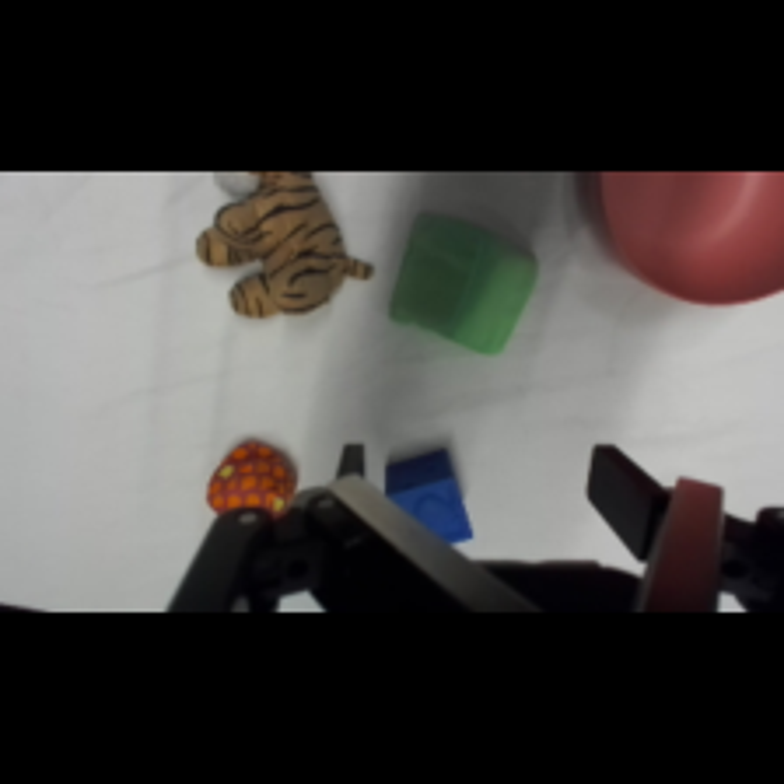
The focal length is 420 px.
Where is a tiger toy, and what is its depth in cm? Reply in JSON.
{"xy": [281, 246], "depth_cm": 26.7}
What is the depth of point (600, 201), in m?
0.263
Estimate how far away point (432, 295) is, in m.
0.298
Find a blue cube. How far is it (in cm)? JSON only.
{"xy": [428, 495], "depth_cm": 32.4}
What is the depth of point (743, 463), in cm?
37.3
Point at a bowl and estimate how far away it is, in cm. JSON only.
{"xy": [691, 232], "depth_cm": 31.5}
